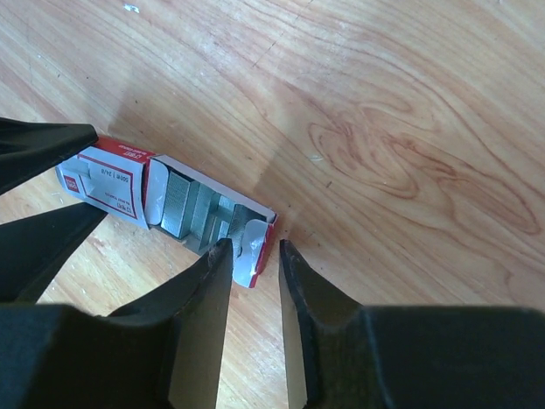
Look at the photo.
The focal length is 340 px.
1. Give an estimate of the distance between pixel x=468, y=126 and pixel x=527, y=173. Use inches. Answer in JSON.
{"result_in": 0.9}
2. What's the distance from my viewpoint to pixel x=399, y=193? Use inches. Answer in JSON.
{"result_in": 4.9}
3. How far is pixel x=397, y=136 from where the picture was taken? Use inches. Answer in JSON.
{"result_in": 4.6}
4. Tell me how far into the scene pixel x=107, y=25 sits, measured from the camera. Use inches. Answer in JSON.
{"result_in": 6.3}
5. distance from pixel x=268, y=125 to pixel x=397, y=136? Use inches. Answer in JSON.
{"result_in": 2.0}
